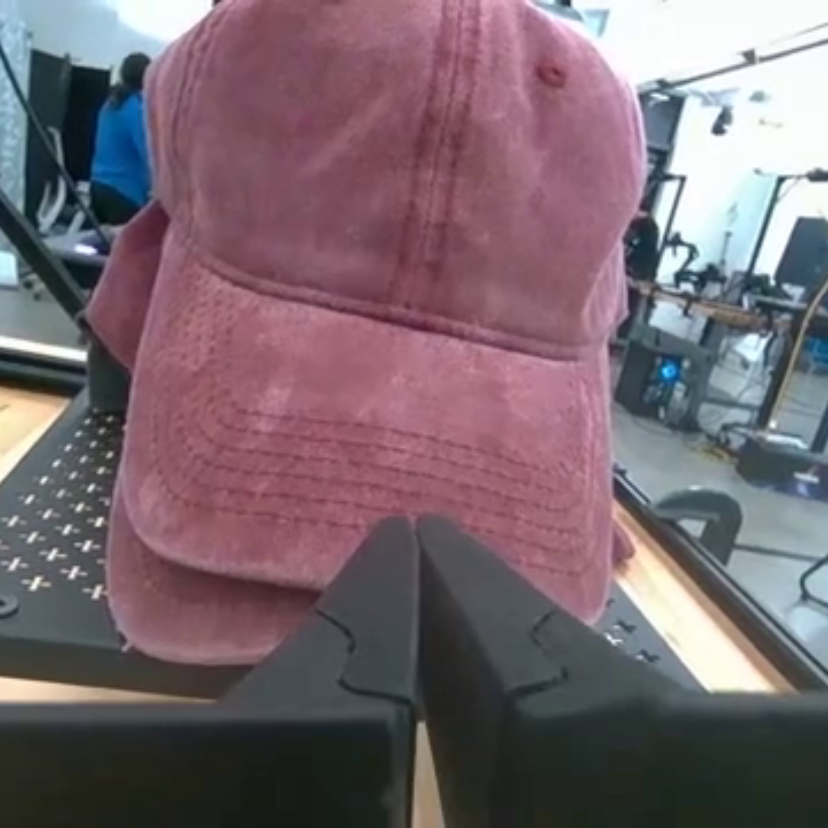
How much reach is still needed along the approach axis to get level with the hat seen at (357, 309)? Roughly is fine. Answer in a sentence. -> Ignoring sideways offset, the hat seen at (357, 309) is ahead of the fingertips along the approach axis by 3 in.
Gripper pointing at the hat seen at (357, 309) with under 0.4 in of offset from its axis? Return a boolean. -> false
